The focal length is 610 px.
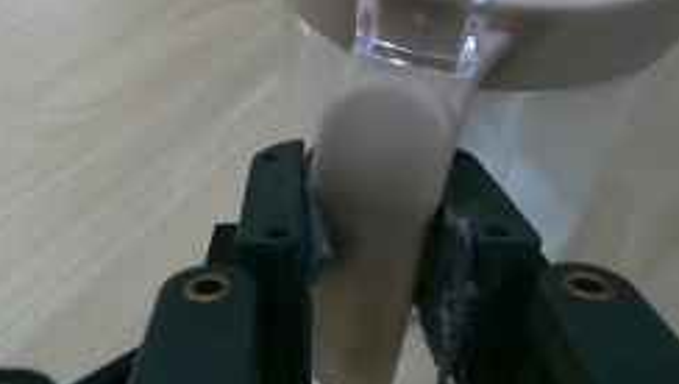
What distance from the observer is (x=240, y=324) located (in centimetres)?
6.4

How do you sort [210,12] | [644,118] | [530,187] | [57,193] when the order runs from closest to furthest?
[530,187] → [57,193] → [644,118] → [210,12]

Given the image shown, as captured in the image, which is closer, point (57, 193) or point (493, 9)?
point (493, 9)

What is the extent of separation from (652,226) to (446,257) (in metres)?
0.127

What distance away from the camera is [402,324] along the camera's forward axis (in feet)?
0.298

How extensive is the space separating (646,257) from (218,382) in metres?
0.152

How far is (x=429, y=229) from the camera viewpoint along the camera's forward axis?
0.080 m

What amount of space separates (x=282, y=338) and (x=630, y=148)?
16.6 cm

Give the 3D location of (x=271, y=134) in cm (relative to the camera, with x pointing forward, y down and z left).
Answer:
(20.0, -1.9, 2.3)

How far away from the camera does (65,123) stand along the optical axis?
0.199 m

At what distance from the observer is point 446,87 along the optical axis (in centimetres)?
6.9

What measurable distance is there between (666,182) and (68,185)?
18.5cm

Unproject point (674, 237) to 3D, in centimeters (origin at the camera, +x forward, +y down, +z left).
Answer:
(17.9, 1.3, -9.6)

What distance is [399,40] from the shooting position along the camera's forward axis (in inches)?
2.76

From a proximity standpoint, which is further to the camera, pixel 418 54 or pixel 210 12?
pixel 210 12

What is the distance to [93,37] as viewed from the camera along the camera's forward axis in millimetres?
232

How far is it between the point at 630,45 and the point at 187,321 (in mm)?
68

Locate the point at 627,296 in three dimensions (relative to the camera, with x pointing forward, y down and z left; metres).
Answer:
(0.069, 0.011, -0.032)

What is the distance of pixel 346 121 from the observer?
0.070 meters

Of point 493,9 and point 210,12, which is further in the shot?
point 210,12

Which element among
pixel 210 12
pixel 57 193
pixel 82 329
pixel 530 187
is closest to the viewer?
pixel 530 187

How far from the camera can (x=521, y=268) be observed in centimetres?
7.5
